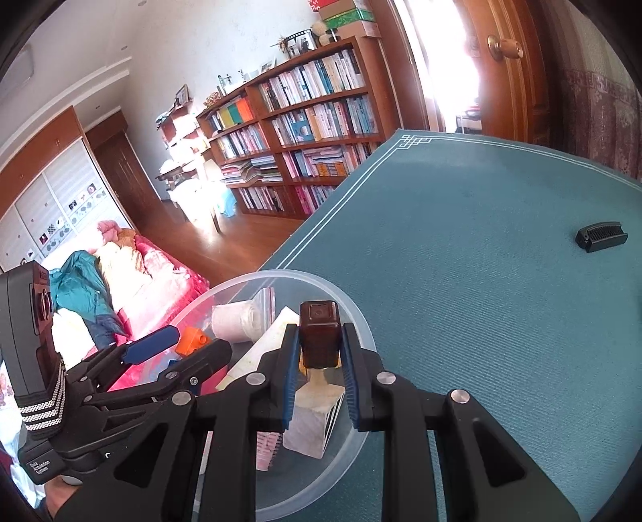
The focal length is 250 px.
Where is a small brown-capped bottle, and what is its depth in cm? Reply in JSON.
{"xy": [320, 341], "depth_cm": 11.1}
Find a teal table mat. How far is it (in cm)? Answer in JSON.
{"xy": [462, 241], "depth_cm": 22.4}
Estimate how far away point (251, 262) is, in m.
1.628
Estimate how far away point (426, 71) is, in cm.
89.9
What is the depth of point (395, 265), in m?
0.235
